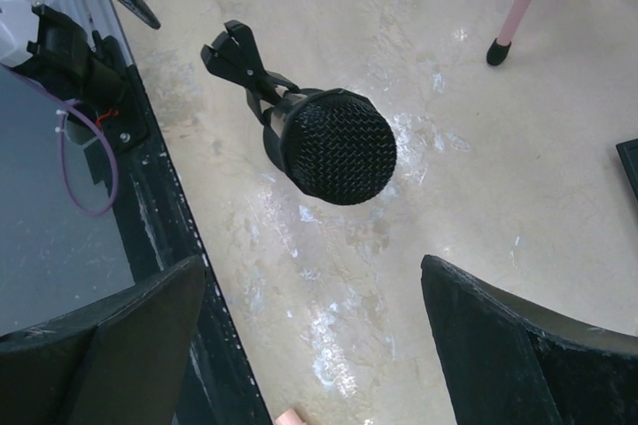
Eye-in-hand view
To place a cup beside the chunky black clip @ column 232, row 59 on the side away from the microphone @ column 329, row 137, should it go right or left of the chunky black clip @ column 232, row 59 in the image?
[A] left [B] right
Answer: A
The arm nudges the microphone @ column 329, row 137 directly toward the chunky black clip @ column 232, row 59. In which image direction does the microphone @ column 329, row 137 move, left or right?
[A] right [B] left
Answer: B
